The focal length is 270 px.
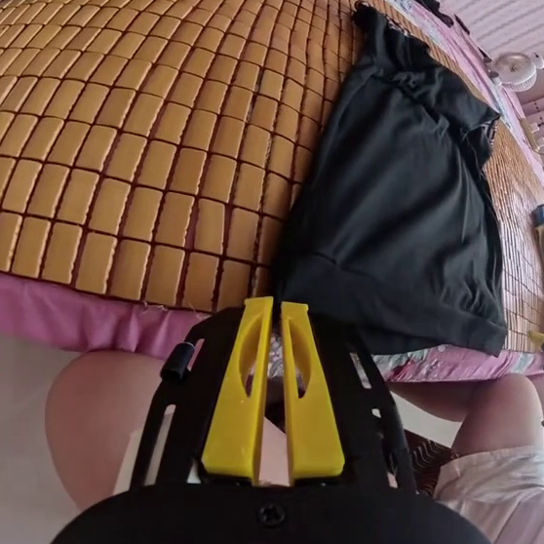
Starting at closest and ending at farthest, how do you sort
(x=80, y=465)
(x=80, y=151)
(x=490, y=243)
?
1. (x=80, y=465)
2. (x=80, y=151)
3. (x=490, y=243)

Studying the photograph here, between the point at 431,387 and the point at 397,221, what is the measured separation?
54.8cm

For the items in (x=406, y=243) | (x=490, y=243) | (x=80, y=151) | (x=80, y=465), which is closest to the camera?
(x=80, y=465)

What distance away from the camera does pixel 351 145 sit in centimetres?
27.9

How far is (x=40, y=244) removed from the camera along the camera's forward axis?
152 millimetres

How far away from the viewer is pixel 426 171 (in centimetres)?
34.0

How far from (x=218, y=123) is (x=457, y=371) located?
0.486 metres

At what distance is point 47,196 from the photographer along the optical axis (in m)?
0.157

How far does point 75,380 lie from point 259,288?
160 millimetres

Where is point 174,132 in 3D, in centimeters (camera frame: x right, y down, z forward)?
(-8.1, -11.7, 20.6)

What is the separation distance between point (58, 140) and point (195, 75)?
138 mm

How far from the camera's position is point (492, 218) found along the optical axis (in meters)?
0.412

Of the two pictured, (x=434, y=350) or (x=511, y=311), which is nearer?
(x=434, y=350)

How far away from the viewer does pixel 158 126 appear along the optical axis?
200mm

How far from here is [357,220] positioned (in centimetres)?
26.3

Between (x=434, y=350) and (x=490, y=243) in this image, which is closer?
(x=434, y=350)

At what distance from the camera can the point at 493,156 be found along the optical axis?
578 mm

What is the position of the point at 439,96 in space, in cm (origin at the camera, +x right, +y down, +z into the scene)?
(28.3, -31.3, 36.8)

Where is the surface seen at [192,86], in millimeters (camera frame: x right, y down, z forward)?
(-74, -173, 218)

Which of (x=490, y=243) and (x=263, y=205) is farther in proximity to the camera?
(x=490, y=243)

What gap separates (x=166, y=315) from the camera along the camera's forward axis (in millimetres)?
189

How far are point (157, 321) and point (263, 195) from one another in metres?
0.132

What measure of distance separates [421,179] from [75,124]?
15.41 inches
